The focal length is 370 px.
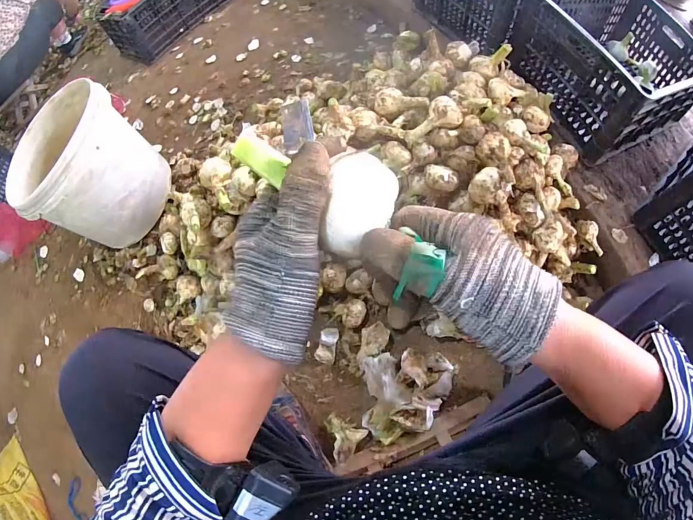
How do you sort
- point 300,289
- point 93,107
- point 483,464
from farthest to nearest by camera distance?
point 93,107
point 483,464
point 300,289

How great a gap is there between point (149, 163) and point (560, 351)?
2.663 ft

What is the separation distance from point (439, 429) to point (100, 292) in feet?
2.637

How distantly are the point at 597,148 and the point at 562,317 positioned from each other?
53.2 cm

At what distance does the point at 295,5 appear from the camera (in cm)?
96.1

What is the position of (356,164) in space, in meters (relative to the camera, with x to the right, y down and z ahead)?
(0.006, -0.059, 0.221)

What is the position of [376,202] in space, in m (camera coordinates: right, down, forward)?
(0.018, -0.036, 0.224)

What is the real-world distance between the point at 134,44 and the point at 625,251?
147.4 cm

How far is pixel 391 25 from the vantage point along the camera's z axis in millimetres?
849

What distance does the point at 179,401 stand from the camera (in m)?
0.197

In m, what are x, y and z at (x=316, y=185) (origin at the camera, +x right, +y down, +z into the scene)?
(-0.017, -0.042, 0.203)

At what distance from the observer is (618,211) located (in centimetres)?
55.0

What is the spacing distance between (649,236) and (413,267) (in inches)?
24.35

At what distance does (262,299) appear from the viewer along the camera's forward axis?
0.202 meters

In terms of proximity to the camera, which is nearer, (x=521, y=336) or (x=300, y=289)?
(x=521, y=336)

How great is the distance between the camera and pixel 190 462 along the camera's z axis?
0.603 feet

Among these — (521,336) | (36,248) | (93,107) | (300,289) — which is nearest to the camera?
(521,336)

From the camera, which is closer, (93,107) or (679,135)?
(93,107)

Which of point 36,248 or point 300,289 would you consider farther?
point 36,248

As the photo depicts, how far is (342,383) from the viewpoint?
2.090 ft

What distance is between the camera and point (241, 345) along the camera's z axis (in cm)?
20.3

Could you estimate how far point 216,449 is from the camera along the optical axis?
0.623 ft

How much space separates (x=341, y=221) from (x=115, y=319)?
2.411 feet
